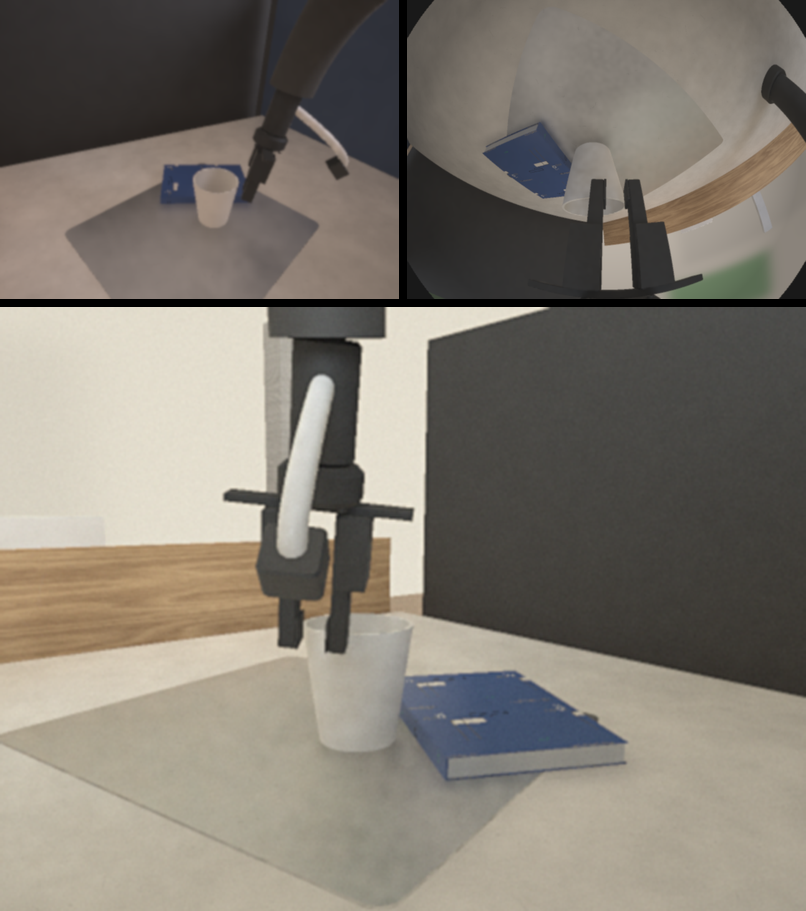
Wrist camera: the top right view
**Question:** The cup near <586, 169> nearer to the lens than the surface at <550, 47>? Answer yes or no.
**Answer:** No.

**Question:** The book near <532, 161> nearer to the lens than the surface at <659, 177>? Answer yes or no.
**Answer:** Yes.

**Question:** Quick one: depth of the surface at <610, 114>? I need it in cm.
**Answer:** Approximately 19.0 centimetres.

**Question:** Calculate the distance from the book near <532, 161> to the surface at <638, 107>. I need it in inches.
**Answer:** Approximately 7.6 inches.

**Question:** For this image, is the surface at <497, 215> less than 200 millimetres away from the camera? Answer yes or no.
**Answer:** No.

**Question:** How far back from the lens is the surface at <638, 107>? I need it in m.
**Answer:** Approximately 0.183 metres.

